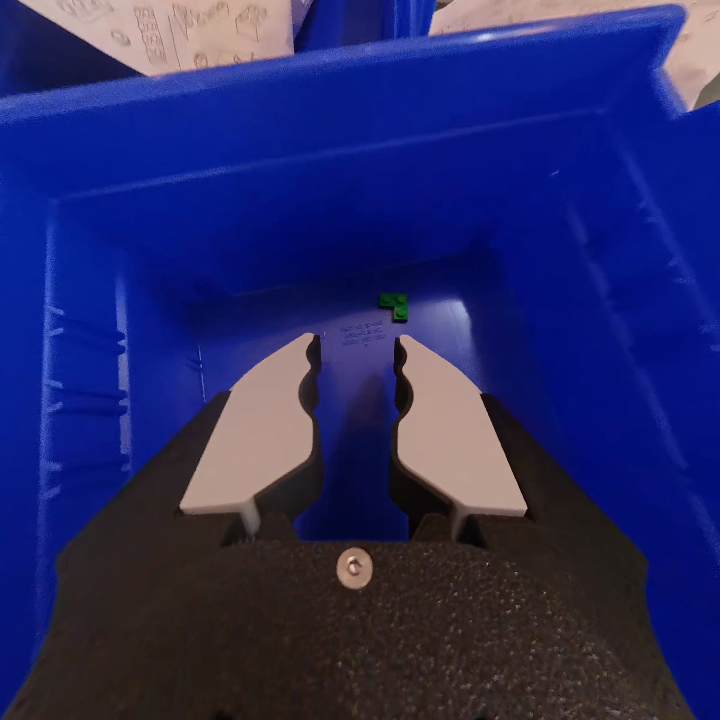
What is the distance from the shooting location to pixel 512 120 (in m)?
0.112

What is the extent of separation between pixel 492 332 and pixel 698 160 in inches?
3.82

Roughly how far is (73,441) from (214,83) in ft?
0.368

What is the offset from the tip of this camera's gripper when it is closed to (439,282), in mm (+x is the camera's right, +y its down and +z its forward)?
(49, -37, 37)

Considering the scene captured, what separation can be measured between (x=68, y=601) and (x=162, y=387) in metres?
0.098

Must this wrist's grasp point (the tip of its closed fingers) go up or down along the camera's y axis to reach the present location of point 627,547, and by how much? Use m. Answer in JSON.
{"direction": "down", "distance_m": 0.044}

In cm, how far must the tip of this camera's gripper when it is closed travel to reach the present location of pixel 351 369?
2.8

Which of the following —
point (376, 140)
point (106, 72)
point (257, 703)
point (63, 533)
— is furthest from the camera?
point (106, 72)

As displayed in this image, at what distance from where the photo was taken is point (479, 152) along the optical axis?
0.400ft

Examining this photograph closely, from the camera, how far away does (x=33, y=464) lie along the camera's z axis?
0.081 meters

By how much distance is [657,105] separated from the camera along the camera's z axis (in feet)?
0.322

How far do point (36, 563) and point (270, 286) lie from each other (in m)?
0.139

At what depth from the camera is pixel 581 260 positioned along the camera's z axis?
132 mm

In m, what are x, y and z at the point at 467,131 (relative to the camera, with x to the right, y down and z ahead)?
(0.040, -0.085, 0.113)

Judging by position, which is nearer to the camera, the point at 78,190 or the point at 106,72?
the point at 78,190

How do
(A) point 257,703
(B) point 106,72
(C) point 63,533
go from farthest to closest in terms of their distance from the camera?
(B) point 106,72 > (C) point 63,533 > (A) point 257,703

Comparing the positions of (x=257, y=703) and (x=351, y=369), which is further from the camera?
(x=351, y=369)

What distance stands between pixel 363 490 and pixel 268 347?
9.2 cm

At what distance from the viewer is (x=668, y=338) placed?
0.347ft

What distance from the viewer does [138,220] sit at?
117mm

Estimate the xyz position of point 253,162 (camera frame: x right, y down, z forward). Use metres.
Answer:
(-0.038, -0.070, 0.107)

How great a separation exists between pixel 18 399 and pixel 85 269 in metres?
0.051

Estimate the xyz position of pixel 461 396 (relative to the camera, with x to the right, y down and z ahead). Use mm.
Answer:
(31, 11, 92)

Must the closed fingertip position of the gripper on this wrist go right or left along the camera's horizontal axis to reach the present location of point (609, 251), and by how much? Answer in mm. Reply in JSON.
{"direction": "right", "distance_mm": 101}

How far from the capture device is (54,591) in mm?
78

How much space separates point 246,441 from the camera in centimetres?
7.6

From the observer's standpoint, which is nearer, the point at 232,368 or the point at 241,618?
the point at 241,618
